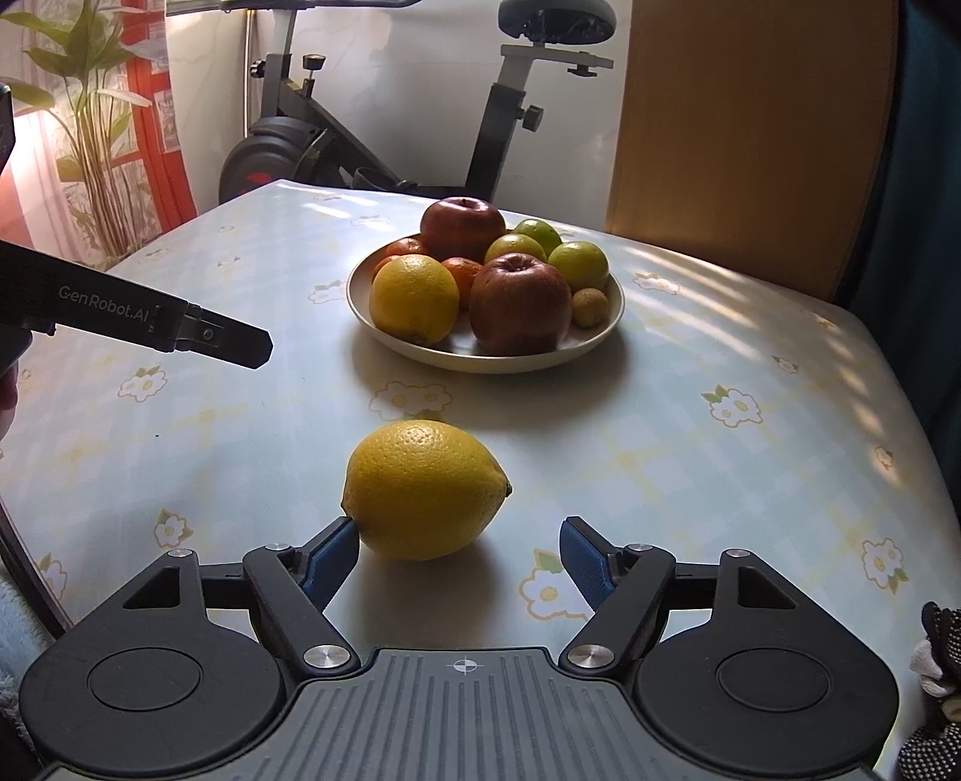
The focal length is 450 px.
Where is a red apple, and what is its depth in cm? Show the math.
Position in the image: (518, 297)
Endpoints: (469, 303), (571, 303)
Size in pixels = 571 - 469 = 102 px
Real size ~ 6.0 cm
Distance from the camera = focal length * real size / size in pixels = 450 * 6.0 / 102 = 26.5 cm
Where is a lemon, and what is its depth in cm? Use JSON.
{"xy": [421, 486], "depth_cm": 14.0}
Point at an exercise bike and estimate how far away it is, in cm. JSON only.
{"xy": [298, 142], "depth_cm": 87.4}
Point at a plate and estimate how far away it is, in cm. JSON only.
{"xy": [442, 356], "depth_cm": 24.5}
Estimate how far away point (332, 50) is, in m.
0.929
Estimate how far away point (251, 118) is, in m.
1.083
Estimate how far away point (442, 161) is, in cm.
109.0
